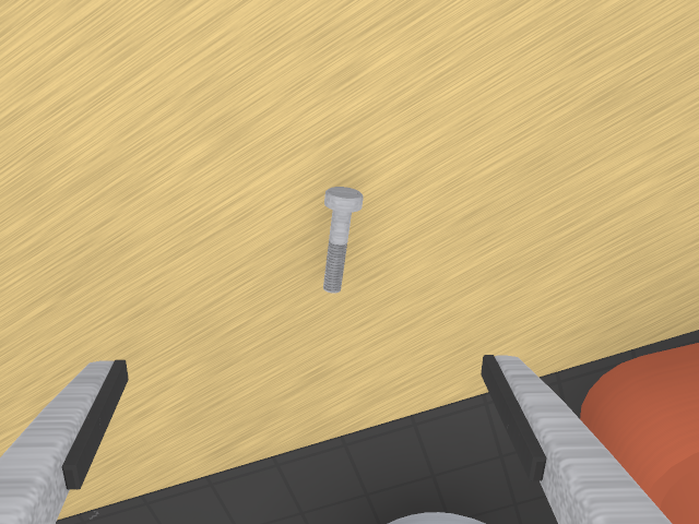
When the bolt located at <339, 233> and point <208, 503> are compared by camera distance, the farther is point <208, 503>.
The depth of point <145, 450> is 229 mm.
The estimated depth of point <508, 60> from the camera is 178 mm.
